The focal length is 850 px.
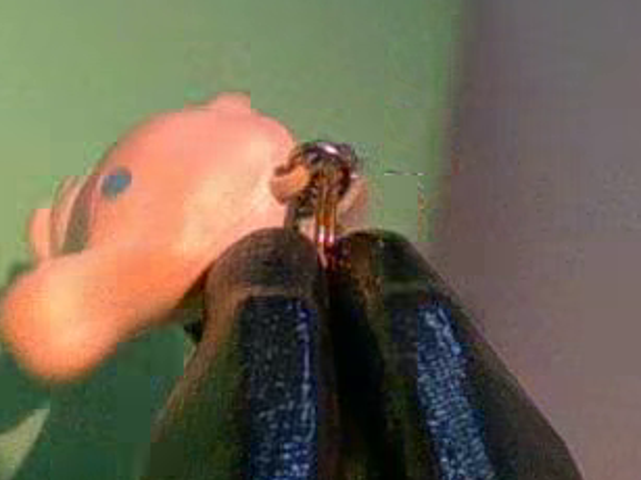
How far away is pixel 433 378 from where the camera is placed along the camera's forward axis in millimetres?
70

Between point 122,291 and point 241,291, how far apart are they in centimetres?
3.0

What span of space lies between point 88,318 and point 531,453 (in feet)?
0.186

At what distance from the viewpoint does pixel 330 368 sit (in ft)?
0.239

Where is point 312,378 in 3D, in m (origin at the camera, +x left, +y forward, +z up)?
(0.001, 0.069, -0.011)

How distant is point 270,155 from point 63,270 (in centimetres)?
3.1

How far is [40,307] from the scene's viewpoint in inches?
4.03

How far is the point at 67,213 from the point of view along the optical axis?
0.123 m

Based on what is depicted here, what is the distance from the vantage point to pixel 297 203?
0.110 meters

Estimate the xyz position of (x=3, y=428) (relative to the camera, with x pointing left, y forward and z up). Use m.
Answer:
(0.047, 0.123, -0.028)

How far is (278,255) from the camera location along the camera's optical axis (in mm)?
90

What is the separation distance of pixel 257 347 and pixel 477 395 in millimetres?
18

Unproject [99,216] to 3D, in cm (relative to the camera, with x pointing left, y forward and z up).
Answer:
(3.0, 11.1, 0.3)

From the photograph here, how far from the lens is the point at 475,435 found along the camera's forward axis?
66 mm

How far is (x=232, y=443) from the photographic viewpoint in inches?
2.48

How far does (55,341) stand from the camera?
0.332 feet
